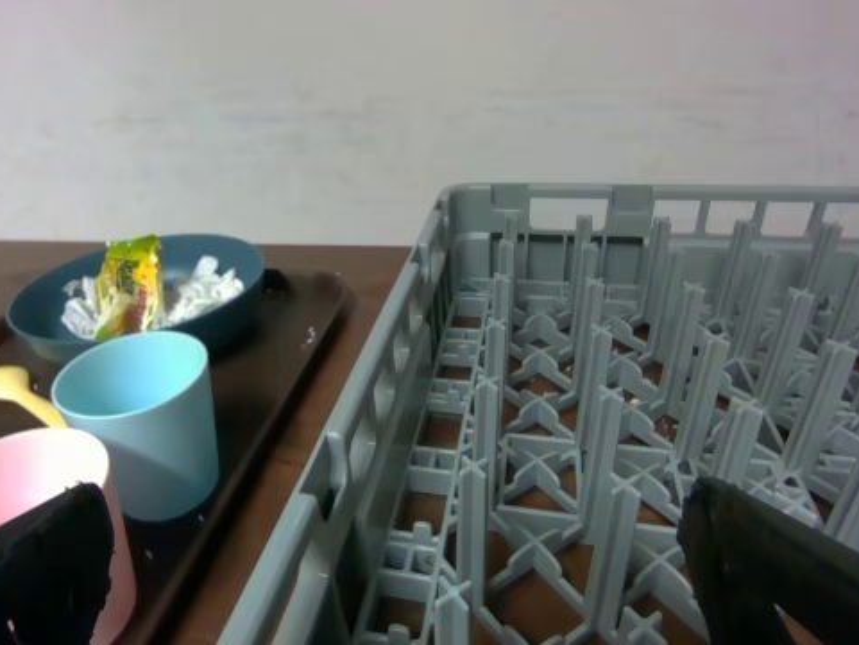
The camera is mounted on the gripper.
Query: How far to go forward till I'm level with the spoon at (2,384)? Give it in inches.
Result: That'd be 11.8 in.
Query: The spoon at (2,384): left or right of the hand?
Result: I'm going with left.
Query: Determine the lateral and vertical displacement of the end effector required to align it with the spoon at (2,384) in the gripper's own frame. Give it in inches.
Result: It's 11.4 in to the left and 6.0 in down.
